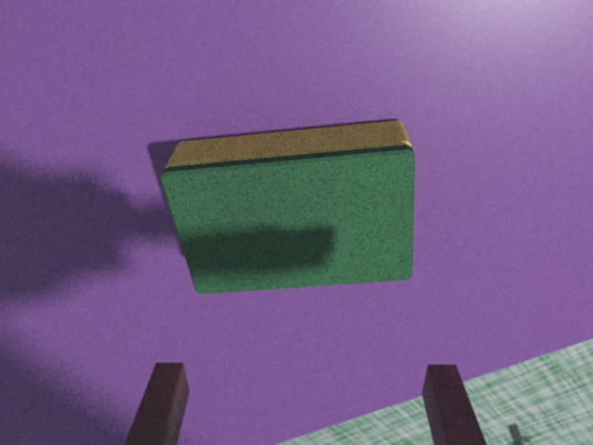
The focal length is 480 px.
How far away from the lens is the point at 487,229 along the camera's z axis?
0.695 feet

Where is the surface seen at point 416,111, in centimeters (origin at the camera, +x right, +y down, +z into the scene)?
(4.5, -4.2, 18.3)

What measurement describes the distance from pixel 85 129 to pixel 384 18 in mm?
121

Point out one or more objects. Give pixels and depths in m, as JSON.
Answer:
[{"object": "sponge", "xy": [295, 208], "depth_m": 0.175}]

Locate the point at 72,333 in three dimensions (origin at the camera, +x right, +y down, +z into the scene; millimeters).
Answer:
(-119, 59, 258)

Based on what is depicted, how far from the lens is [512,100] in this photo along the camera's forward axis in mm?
179

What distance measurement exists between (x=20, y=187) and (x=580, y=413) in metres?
0.322

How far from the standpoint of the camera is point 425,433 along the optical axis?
0.301 m

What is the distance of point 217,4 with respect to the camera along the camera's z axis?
0.537 ft

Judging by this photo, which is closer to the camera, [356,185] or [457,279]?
[356,185]

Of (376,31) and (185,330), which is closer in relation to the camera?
(376,31)

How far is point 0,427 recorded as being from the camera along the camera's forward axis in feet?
1.015

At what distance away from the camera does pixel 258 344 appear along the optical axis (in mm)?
258

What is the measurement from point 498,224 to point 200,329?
6.08 inches

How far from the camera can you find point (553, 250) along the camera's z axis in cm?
21.7

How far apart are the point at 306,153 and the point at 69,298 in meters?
0.152

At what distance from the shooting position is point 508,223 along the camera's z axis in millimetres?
210

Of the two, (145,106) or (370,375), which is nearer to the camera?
(145,106)
